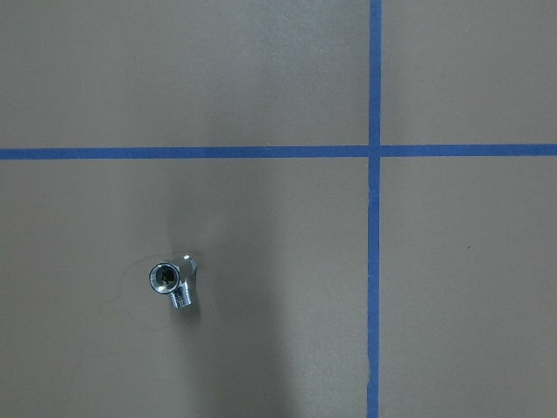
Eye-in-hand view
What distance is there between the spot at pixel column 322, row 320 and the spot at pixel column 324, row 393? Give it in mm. Approx. 67 millimetres
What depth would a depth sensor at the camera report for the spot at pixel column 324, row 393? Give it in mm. Approx. 364 millimetres
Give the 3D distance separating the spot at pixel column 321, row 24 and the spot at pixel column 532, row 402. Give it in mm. Approx. 382 millimetres
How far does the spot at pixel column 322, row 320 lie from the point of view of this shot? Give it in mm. Approx. 362 millimetres
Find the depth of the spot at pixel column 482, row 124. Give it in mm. Approx. 350 millimetres
